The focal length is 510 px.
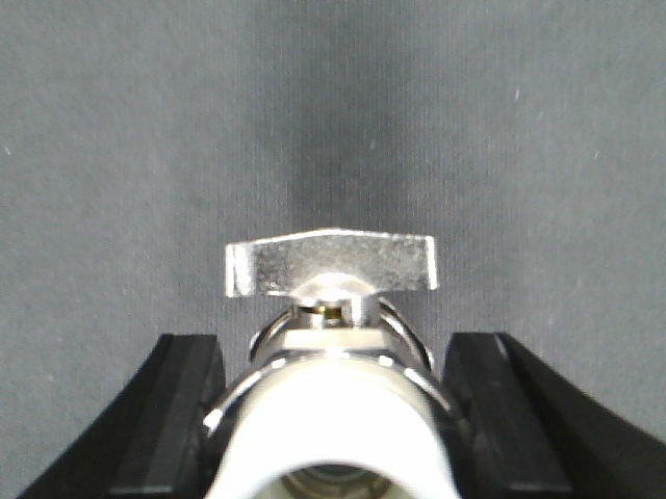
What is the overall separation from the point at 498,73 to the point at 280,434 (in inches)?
8.61

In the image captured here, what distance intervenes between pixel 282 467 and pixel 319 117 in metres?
0.198

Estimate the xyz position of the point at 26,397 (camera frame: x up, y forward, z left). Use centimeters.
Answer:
(-8.2, 25.5, 15.1)

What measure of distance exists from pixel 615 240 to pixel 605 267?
0.014 m

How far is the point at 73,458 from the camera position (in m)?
0.073

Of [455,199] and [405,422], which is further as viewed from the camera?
[455,199]

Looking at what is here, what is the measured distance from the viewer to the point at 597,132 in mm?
244

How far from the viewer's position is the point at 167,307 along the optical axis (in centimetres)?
25.0

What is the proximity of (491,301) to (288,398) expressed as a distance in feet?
0.585

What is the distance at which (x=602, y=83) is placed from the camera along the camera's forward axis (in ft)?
0.803

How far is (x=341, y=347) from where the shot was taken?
102mm

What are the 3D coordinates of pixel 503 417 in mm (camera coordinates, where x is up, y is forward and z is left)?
(-30, 84, -28)

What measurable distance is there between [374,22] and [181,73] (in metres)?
0.099

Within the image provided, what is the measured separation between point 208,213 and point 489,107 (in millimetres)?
146

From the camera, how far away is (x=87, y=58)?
25.8cm

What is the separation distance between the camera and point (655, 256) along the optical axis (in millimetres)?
241

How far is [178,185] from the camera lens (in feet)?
0.834

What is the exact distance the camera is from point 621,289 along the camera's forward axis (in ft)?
0.788

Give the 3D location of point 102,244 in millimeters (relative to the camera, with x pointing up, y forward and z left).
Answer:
(-6, 255, 113)

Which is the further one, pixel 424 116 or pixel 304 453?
pixel 424 116

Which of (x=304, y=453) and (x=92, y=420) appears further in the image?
(x=92, y=420)
